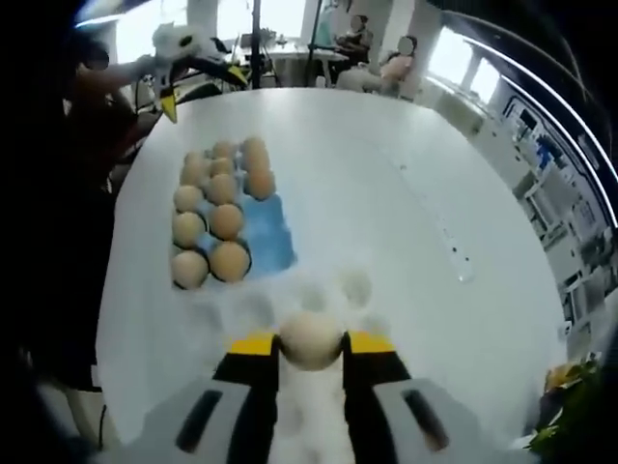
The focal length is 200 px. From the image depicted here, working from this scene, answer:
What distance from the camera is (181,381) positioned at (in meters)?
0.140

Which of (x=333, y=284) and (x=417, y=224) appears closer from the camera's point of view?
(x=333, y=284)

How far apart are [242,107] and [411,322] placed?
60.4 cm

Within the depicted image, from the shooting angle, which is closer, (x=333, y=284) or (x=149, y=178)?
(x=333, y=284)

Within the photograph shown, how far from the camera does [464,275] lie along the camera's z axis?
0.838 ft

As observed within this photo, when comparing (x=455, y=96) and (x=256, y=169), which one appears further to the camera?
(x=455, y=96)

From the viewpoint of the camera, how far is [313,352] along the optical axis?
0.092 metres

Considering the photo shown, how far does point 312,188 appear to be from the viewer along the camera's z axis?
0.993 feet

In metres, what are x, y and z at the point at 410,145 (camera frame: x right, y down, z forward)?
(0.259, -0.241, 0.444)

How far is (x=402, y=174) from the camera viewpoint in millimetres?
363

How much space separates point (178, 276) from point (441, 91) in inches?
133.35

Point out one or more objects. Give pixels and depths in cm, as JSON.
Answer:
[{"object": "pale egg", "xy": [309, 336], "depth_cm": 9.7}, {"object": "blue tray", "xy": [273, 244], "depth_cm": 21.9}]

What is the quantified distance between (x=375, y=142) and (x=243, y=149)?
295 millimetres

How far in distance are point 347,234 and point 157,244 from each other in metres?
0.260

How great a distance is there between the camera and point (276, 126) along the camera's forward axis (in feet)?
1.312

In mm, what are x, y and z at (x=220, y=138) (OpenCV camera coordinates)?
(-190, -207, 358)

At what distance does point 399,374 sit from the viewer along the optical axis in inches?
2.42

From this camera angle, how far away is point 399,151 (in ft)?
1.355
